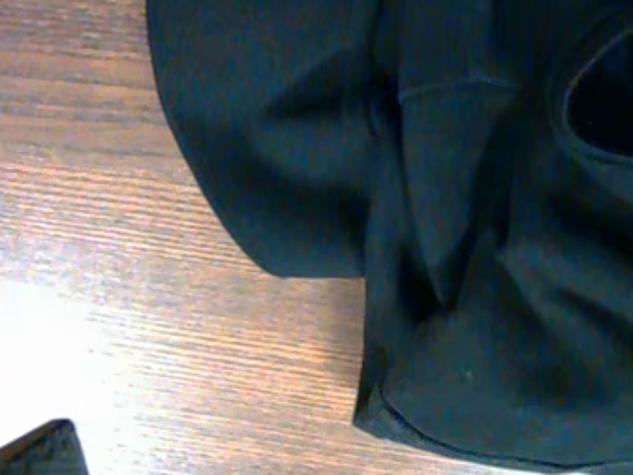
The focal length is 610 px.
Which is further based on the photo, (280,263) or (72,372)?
(72,372)

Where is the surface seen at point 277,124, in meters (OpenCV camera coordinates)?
(-0.011, -0.032, 0.174)

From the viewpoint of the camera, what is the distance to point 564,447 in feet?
0.536

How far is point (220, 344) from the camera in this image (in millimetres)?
211

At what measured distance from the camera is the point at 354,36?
0.533ft

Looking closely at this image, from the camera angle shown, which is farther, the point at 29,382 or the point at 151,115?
the point at 29,382

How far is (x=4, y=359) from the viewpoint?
0.735 feet

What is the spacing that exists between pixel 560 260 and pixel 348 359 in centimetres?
8.4

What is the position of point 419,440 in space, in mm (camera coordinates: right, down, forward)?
(30, 59, 174)

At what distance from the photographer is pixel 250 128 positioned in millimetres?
176

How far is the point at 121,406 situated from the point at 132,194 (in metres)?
0.076

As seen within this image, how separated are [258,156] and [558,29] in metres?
0.088

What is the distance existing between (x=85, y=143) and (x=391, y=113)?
102mm

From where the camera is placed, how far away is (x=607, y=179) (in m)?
0.148

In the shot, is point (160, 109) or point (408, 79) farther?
point (160, 109)

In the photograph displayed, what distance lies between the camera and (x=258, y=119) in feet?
0.574

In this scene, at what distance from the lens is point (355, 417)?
0.194 metres

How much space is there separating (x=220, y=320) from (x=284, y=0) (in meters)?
0.104

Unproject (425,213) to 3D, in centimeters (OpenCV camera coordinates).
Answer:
(2.9, -0.7, 16.1)

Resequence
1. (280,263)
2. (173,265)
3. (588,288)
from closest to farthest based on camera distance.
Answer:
(588,288) → (280,263) → (173,265)

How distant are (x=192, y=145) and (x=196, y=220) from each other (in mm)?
29

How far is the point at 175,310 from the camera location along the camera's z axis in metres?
0.211

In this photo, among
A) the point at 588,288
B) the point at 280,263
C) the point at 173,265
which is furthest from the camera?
the point at 173,265
